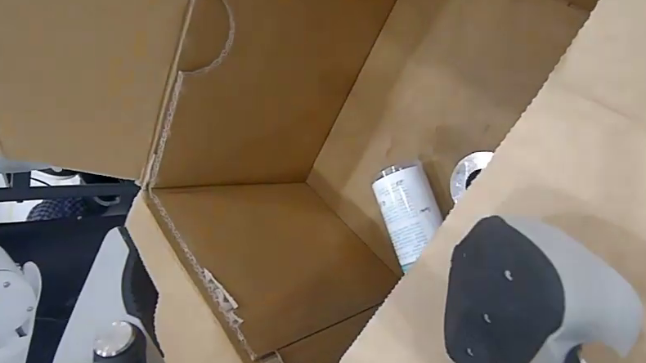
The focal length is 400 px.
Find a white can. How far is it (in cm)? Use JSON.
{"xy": [406, 223], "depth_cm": 27.4}
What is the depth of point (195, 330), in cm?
23.6
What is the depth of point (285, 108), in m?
0.308
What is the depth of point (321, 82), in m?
0.315
